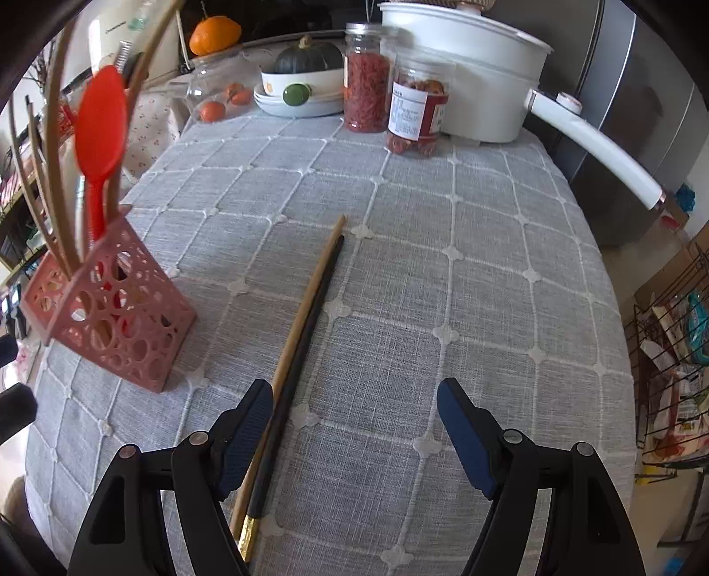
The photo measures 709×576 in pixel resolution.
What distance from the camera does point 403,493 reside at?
123 millimetres

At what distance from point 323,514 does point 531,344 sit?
17.3 cm

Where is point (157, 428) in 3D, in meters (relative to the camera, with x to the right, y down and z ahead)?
(-0.130, 0.076, 0.132)

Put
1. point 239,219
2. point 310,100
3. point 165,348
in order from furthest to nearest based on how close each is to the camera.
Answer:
1. point 310,100
2. point 239,219
3. point 165,348

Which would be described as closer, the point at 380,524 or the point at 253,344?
the point at 380,524

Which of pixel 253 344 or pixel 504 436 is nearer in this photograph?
pixel 504 436

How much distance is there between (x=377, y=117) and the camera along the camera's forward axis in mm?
268

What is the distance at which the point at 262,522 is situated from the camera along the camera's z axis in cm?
11.1

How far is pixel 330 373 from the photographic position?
0.511 ft

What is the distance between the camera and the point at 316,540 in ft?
0.36

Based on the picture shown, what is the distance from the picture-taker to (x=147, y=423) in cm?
13.2

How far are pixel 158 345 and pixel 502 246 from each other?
269 millimetres

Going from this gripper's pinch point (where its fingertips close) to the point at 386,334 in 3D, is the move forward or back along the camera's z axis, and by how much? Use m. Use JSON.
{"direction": "forward", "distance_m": 0.039}

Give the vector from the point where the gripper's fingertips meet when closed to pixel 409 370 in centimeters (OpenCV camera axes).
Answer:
(3.1, -0.2, 2.9)

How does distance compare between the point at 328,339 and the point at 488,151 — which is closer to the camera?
the point at 328,339

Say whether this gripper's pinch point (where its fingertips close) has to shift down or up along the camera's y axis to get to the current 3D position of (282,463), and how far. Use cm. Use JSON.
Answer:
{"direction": "down", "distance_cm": 4.7}

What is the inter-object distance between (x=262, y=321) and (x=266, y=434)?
0.235 feet

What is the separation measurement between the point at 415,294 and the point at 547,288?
11.9 cm

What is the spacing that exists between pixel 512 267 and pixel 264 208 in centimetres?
21.7

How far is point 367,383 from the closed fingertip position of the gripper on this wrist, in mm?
26

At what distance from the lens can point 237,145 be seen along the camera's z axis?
273 millimetres

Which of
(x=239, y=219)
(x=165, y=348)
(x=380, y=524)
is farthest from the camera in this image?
(x=239, y=219)

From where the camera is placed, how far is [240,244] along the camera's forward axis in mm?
200

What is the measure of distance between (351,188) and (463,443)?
0.727 ft

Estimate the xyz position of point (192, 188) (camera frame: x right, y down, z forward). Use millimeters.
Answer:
(-177, -133, 235)

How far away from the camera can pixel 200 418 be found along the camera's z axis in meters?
0.14

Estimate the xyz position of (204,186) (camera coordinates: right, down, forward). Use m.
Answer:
(-0.161, -0.133, 0.236)
